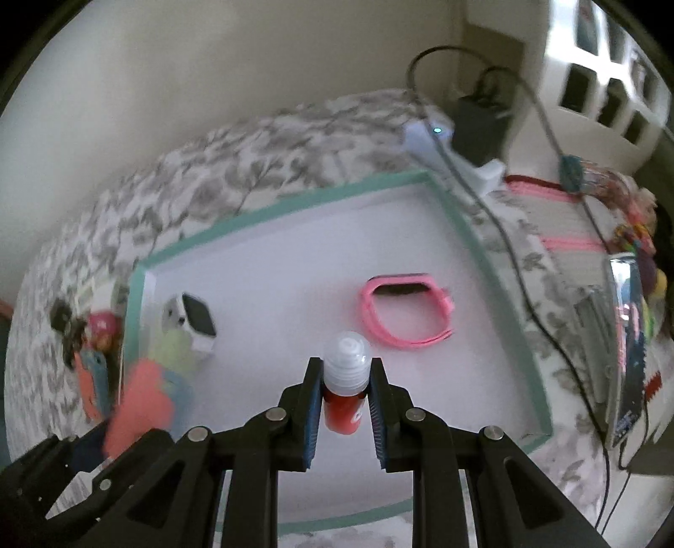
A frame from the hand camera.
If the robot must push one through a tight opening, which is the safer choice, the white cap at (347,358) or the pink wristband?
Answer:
the white cap
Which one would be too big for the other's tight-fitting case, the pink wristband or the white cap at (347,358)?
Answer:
the pink wristband
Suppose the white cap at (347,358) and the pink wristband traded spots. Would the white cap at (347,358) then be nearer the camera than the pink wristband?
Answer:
no
